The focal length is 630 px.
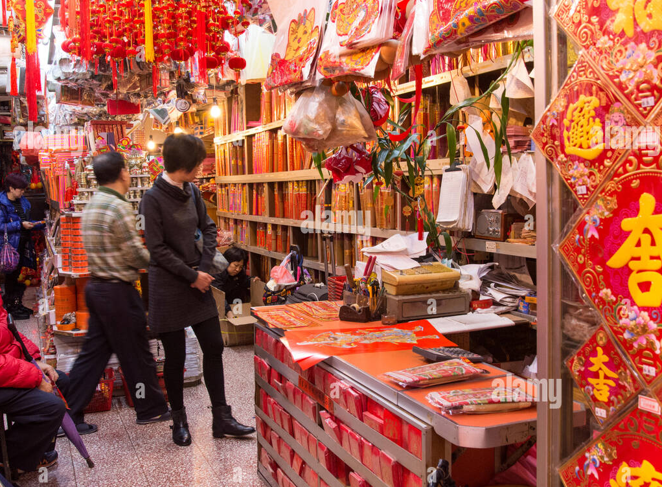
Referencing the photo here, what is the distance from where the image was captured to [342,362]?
214 cm

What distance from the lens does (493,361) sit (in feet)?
9.15

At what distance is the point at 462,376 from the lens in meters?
1.88

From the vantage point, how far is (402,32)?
2.10m

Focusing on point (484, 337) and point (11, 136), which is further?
point (11, 136)

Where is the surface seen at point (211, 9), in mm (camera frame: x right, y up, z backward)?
(-718, 1406, -3809)

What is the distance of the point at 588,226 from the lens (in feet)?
4.11

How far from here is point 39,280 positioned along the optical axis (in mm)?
9352

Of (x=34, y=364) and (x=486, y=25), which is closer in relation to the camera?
(x=486, y=25)

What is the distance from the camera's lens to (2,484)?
2.40 m

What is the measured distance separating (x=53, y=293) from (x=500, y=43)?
12.1 ft

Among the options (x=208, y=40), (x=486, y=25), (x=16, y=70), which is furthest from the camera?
(x=16, y=70)

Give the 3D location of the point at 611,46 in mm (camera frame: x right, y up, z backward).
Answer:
(524, 367, -1176)

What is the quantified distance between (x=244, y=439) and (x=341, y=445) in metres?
1.55

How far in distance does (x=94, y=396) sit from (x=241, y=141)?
3.65 meters

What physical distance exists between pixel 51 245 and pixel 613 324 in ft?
19.7

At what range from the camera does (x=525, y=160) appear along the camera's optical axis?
119 inches

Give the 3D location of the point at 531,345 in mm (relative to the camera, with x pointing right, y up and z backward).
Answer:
(931, -474, -2906)

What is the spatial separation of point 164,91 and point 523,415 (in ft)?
17.6

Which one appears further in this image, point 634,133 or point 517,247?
point 517,247

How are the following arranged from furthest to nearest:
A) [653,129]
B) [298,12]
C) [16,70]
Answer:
[16,70], [298,12], [653,129]

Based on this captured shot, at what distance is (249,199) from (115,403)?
3.07 meters

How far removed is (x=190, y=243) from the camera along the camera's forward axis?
3.42 meters
